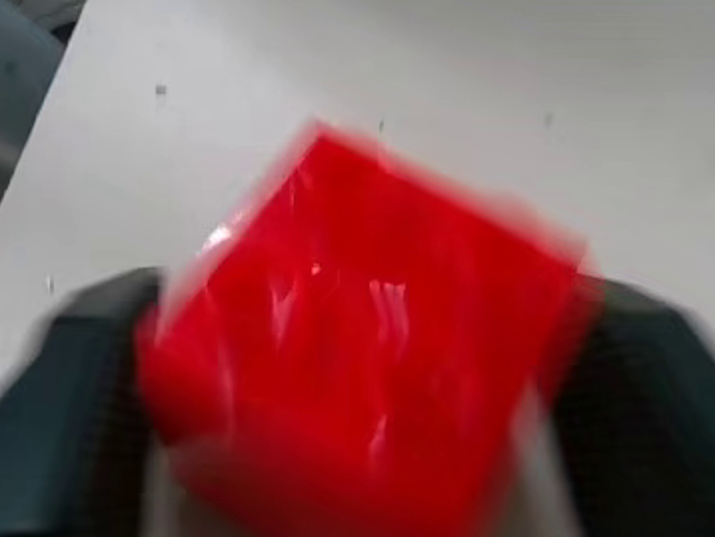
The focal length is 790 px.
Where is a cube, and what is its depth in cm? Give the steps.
Position in the image: (360, 360)
Endpoints: (189, 286), (512, 445)
Span in pixels = √((512 - 189)² + (445 - 286)²) = 360 px
Actual span ≈ 3.3 cm
Depth = focal length · actual span / span in pixels = 790 · 3.3 / 360 = 7.2 cm
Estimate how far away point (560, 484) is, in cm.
9.4
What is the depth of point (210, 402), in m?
0.074
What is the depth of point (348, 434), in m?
0.069
